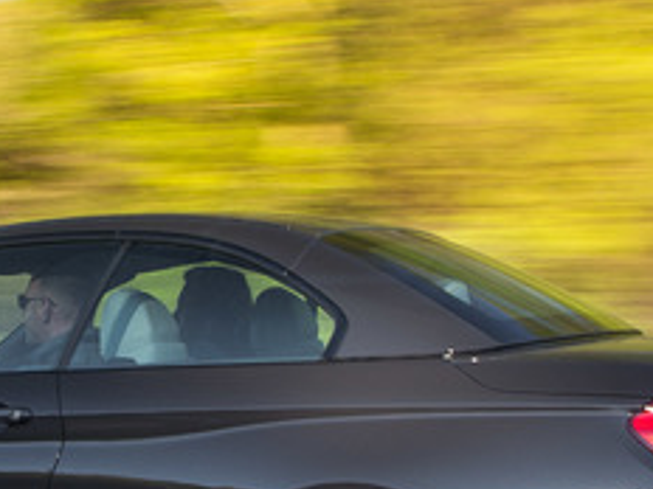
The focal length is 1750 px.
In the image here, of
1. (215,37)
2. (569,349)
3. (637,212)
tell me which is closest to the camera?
(569,349)

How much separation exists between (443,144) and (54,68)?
123 inches

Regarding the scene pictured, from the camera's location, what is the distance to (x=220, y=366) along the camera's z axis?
4.46 meters

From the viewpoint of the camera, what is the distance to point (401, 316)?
14.2ft

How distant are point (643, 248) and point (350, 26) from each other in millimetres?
2703

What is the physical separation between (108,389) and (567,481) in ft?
4.07

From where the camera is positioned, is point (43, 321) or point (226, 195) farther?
point (226, 195)

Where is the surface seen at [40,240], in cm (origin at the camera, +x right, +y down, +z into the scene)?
(-80, -1, 488)

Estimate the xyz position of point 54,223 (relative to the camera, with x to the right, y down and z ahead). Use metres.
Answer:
(-0.77, -0.06, 4.92)

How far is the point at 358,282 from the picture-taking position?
443 centimetres

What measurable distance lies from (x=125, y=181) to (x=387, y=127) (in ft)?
6.32

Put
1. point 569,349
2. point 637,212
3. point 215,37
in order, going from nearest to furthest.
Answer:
point 569,349 < point 637,212 < point 215,37

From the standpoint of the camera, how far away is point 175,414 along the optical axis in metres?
4.40

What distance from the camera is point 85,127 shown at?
12280 mm

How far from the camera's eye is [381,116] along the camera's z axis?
37.1ft

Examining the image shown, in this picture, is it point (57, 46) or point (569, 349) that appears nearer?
point (569, 349)

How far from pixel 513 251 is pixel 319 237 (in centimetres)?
581

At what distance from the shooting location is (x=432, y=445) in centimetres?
409

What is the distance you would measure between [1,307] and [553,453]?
5.48ft

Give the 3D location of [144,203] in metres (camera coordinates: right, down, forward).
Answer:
(-1.23, -0.28, 11.88)

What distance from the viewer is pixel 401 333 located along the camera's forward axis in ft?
14.1

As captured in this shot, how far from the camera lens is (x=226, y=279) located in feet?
15.1

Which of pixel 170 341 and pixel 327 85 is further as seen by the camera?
pixel 327 85
